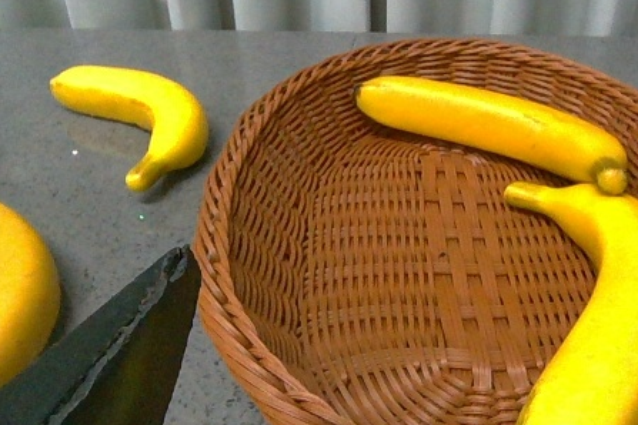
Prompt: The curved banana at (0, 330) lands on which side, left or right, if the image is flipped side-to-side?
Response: right

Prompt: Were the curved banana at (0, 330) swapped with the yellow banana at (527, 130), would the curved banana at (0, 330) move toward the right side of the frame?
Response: yes

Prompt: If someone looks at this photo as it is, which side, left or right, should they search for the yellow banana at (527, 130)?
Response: right

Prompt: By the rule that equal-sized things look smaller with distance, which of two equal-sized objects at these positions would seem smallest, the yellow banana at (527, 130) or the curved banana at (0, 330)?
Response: the yellow banana

